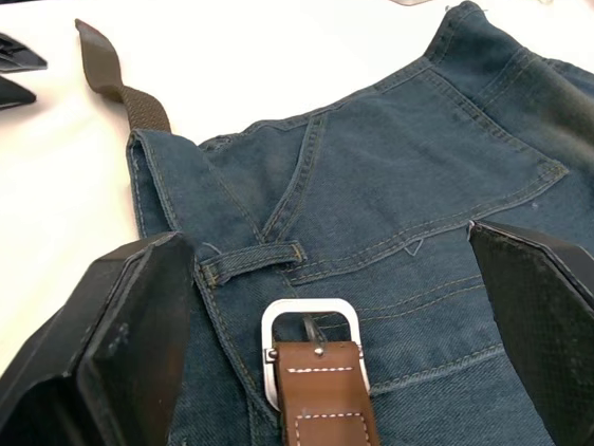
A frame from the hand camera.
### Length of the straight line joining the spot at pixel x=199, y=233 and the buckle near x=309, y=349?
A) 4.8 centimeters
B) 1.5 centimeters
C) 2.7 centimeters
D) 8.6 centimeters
D

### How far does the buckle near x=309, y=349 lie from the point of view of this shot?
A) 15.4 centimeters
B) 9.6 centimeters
A

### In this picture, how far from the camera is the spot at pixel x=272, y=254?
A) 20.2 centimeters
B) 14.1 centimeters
A

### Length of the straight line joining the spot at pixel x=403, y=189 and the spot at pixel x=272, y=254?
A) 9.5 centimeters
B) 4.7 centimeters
A

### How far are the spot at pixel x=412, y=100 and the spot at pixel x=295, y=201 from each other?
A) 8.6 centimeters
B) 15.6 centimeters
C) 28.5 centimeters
B

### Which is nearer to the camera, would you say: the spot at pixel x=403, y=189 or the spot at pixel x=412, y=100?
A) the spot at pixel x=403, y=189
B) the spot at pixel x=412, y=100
A

